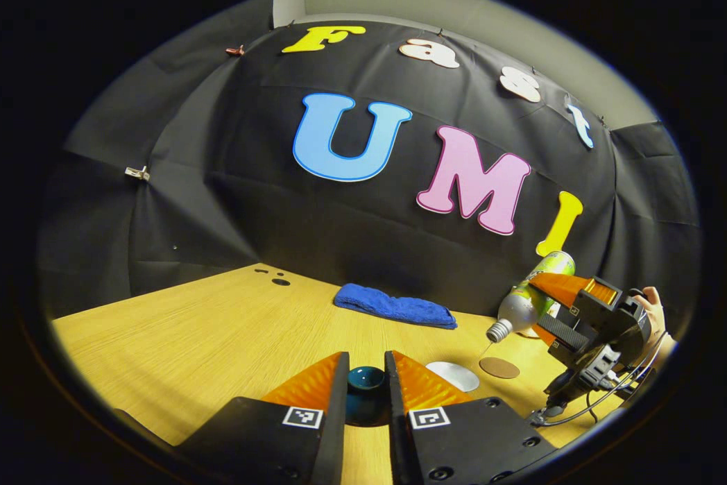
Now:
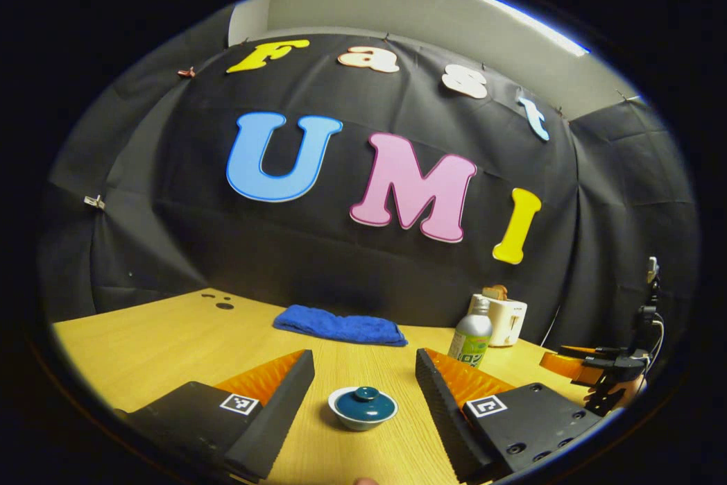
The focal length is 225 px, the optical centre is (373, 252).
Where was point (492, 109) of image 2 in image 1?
[545, 114]
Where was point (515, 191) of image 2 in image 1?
[562, 194]
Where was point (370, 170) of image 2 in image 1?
[437, 160]
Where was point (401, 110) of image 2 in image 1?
[464, 106]
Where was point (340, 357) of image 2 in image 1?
[402, 336]
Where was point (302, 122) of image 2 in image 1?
[372, 107]
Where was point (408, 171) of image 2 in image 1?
[472, 164]
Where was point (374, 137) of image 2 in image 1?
[442, 129]
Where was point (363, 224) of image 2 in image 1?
[427, 210]
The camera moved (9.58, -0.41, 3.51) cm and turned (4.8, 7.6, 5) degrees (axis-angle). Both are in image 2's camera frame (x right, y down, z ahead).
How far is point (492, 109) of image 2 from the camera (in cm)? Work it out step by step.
Match in image 1: (545, 114)
Lens distortion: too large to triangulate
Estimated depth ≈ 67.0 cm
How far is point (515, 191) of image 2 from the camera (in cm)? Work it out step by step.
Match in image 1: (562, 194)
Lens distortion: too large to triangulate
Estimated depth ≈ 71.2 cm
